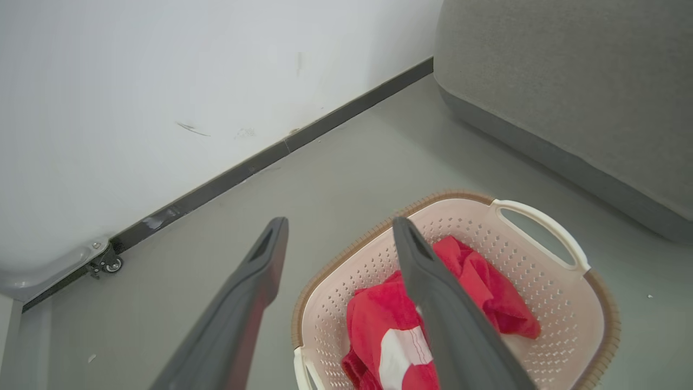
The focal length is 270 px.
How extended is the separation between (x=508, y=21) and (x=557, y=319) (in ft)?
1.35

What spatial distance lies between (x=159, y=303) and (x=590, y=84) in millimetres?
805

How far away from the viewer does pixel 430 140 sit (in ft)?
2.10

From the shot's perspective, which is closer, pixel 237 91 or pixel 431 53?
pixel 237 91

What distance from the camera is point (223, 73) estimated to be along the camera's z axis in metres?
0.51

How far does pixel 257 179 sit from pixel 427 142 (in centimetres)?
43.7

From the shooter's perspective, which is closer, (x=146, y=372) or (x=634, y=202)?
(x=634, y=202)

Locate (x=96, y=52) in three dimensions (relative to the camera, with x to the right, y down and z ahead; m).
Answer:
(-0.402, -0.247, 0.393)

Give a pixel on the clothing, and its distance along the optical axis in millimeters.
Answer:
(379,319), 310 millimeters

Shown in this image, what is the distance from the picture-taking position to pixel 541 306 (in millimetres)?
329

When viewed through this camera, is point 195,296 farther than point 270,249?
Yes

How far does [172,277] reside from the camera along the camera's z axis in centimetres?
55.1

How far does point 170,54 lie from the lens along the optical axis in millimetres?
449

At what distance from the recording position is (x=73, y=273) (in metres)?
0.57

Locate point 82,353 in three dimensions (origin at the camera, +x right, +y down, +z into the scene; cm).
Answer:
(-52.5, 29.3, 48.3)

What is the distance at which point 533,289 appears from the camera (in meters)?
0.33

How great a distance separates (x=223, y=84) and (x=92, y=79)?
0.689ft

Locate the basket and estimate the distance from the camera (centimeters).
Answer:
(542,281), 31.3 centimeters

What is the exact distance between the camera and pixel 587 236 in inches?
17.26
